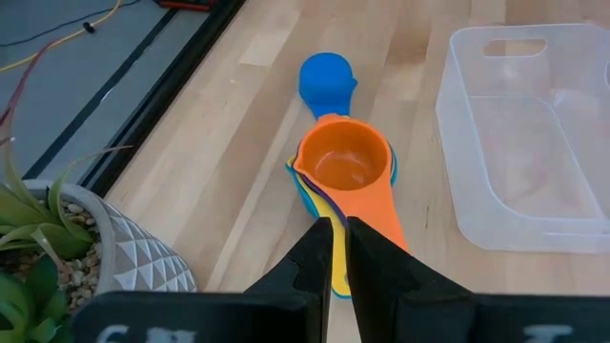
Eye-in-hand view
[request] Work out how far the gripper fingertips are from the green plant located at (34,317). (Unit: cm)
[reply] approximately 13.7 cm
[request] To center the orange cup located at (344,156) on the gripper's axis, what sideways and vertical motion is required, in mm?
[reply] 23 mm right / 25 mm down
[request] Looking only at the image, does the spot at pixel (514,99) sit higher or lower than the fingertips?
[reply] higher
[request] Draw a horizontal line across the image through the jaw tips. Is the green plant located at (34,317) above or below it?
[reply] below
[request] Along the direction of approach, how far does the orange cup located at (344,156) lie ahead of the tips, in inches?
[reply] approximately 6.9 in
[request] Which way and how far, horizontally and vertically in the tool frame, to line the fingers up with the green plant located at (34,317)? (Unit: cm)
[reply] 12.8 cm left / 4.8 cm down
